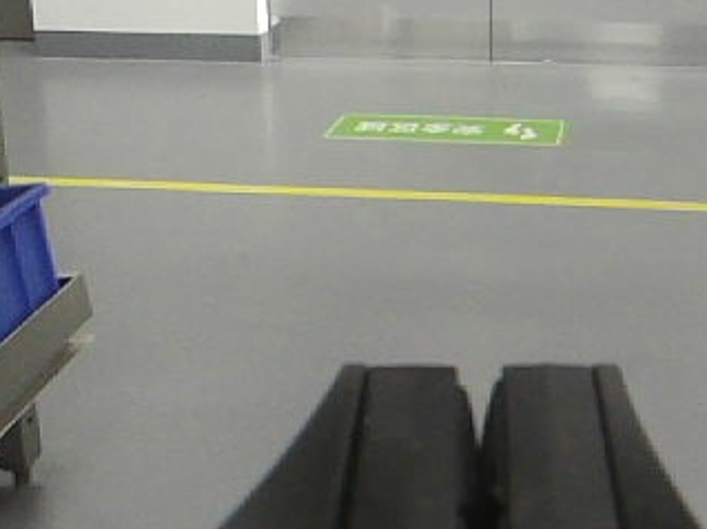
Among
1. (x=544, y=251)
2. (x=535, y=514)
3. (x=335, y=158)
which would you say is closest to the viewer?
(x=535, y=514)

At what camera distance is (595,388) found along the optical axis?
114 mm

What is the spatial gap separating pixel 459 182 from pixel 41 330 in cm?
151.6

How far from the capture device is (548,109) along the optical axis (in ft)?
11.505

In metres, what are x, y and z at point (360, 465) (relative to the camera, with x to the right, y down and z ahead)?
(0.001, 0.018, 0.105)

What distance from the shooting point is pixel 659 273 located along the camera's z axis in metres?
2.312

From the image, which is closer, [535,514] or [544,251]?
[535,514]

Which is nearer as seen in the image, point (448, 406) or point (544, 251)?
point (448, 406)

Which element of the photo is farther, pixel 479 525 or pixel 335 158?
pixel 335 158

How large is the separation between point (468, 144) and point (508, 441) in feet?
10.236

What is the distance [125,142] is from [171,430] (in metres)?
1.656

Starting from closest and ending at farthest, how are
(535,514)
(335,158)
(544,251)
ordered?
(535,514), (544,251), (335,158)

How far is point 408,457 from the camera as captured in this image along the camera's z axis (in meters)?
0.106

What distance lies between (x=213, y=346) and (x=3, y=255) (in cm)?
64.1

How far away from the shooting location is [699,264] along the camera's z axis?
235.0 centimetres

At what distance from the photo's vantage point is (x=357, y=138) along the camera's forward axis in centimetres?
331.0

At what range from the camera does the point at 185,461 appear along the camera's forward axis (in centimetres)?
179.5

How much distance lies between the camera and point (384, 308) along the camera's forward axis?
7.343 feet

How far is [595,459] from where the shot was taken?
0.103m

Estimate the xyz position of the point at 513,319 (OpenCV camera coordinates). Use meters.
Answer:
(0.310, 0.108, 2.152)

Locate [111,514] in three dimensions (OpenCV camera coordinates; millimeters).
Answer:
(-341, 352, 1688)

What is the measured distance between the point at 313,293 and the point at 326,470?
2.222m
